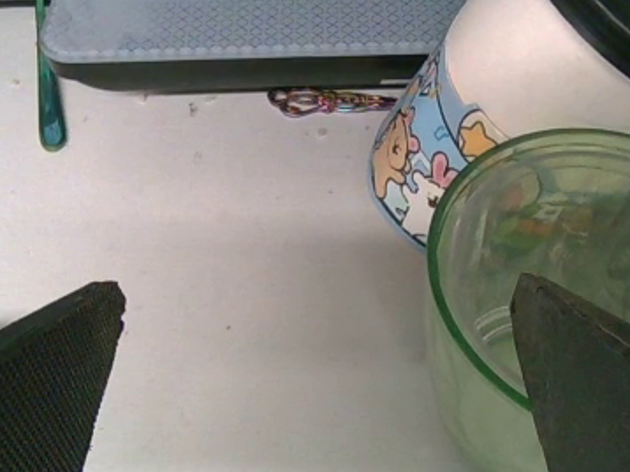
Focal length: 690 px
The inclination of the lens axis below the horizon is 56°.
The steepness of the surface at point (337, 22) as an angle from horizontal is 1°.
